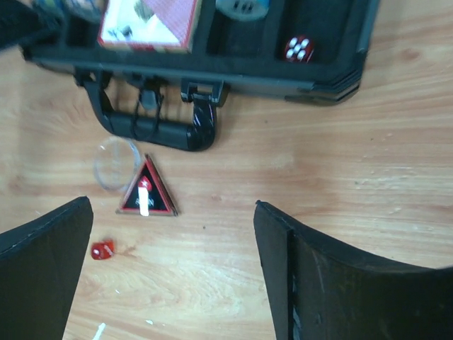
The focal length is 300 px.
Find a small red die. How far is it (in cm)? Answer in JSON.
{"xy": [300, 45], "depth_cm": 20.6}
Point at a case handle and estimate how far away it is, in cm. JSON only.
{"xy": [190, 137], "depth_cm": 26.7}
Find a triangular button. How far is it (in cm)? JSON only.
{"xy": [146, 201], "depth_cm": 29.9}
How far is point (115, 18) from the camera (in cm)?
26.1
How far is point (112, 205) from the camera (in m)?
0.33
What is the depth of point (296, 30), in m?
0.21
